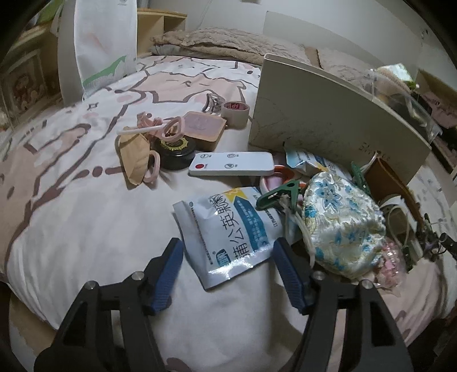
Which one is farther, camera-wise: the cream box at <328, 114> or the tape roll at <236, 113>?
The tape roll
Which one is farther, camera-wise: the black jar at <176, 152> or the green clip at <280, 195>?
The black jar
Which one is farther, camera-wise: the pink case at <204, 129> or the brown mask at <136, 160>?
The pink case
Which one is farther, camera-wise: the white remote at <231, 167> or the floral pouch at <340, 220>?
The white remote
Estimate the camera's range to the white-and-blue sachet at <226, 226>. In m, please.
0.120 meters
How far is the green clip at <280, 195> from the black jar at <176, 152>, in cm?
11.0 centimeters
